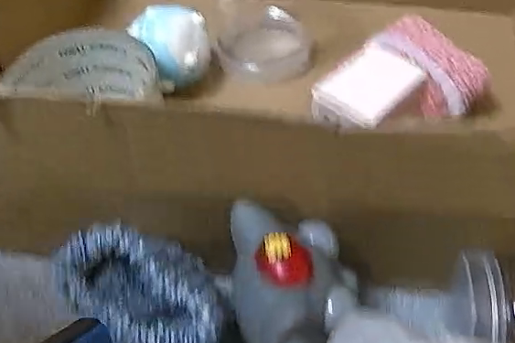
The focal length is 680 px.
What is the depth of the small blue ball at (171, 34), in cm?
36.3
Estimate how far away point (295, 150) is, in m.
0.211
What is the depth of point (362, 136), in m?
0.206
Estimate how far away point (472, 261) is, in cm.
23.9
